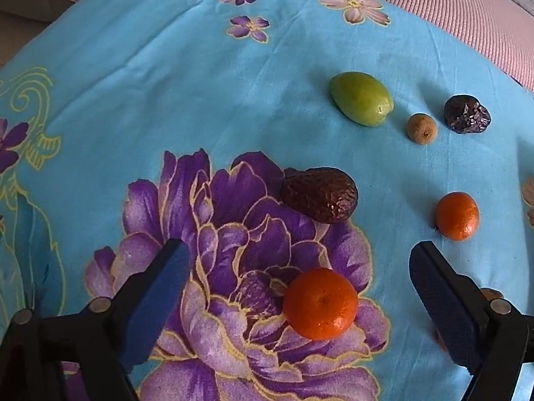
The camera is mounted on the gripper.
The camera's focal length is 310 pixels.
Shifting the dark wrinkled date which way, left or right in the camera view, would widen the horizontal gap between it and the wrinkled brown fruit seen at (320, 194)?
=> right
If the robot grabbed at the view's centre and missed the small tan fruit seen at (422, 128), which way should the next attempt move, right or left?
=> right
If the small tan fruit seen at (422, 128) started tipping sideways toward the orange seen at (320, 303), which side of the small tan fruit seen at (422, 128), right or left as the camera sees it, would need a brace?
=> left
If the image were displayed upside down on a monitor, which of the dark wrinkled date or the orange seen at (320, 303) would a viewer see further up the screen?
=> the orange
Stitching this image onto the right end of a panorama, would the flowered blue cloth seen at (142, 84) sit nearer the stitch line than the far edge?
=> yes
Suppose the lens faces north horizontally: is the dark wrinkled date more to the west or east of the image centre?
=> east
